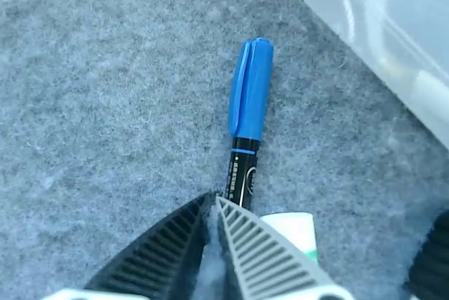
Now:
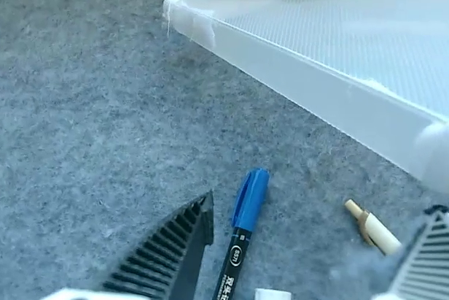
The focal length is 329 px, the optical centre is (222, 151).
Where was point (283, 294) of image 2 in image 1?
[302, 216]
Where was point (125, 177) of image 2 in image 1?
[50, 102]
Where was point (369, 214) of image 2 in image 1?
[420, 72]
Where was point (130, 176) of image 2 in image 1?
[57, 99]
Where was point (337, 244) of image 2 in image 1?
[373, 128]
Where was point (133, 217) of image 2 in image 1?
[75, 155]
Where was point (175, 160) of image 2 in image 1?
[111, 60]
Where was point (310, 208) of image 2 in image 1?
[322, 84]
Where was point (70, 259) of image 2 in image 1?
[14, 225]
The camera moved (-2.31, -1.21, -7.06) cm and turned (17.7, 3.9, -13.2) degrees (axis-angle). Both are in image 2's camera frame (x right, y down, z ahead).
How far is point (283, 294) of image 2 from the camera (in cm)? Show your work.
Same point in image 1: (302, 216)
Lens distortion: small
Corrected for the turn = (302, 216) rotated by (-17.7, -3.9, 13.2) degrees = (256, 347)
Parallax in y = 347 - 294 = 53 px
Pixels from centre = 347 - 151 = 196 px
Depth = (focal length * move down - pixels from centre * move ahead) / parallax = (329 * (-1.21) - 196 * (-7.06)) / 53 = (-398.09 - (-1383.76)) / 53 = 985.67 / 53 = 18.6 cm
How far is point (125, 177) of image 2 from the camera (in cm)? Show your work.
Same point in image 1: (50, 102)
Lens distortion: small
Corrected for the turn = (50, 102) rotated by (-17.7, -3.9, 13.2) degrees = (28, 162)
Parallax in x = 28 - 125 = -97 px
Pixels from centre = 28 - 222 = -194 px
Depth = (focal length * move right - pixels from centre * move ahead) / parallax = (329 * (-2.31) - (-194) * (-7.06)) / (-97) = (-759.99 - 1369.64) / (-97) = -2129.63 / (-97) = 22.0 cm
